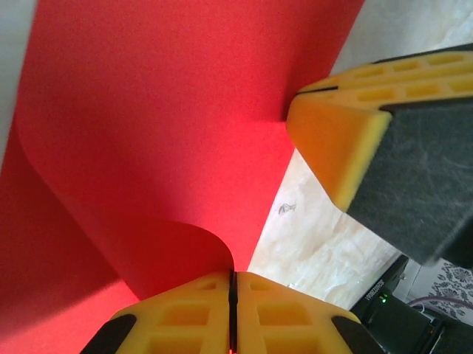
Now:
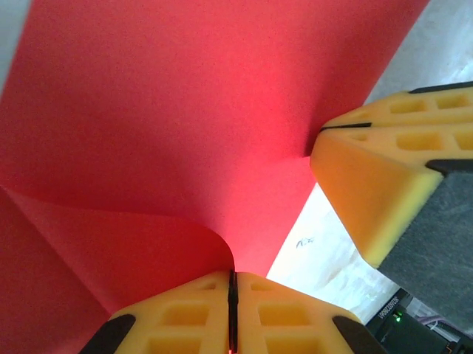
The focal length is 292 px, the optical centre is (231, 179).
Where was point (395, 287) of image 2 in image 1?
[380, 269]
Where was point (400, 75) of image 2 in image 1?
[367, 52]
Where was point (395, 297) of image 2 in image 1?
[381, 280]
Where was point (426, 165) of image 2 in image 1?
[378, 109]
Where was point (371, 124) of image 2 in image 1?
[338, 87]
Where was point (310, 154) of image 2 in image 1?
[285, 118]
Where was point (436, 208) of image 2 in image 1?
[389, 146]
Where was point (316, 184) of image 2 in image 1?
[294, 149]
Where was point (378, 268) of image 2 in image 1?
[346, 211]
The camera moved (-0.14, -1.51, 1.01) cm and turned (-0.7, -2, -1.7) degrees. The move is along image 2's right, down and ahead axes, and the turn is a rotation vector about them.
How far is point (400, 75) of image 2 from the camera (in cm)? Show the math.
Same point in image 1: (367, 52)
Lens distortion: small
With the camera's turn undone = (367, 52) rotated by (0.7, 2, 1.7) degrees = (384, 50)
Parallax in y = 50 - 75 = -25 px
Pixels from centre = 50 - 179 = -129 px
Depth = (focal length × move down - pixels from centre × move ahead) / parallax = (292 × (-1.51) - (-129) × 1.01) / (-25) = (-440.92 - (-130.29)) / (-25) = -310.63 / (-25) = 12.4 cm
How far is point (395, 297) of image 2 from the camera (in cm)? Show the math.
Same point in image 1: (381, 280)
Lens distortion: small
With the camera's turn undone = (381, 280) rotated by (0.7, 2, 1.7) degrees = (390, 282)
Parallax in y = 282 - 297 = -15 px
Pixels from centre = 282 - 179 = 103 px
Depth = (focal length × move down - pixels from centre × move ahead) / parallax = (292 × (-1.51) - 103 × 1.01) / (-15) = (-440.92 - 104.03) / (-15) = -544.95 / (-15) = 36.3 cm
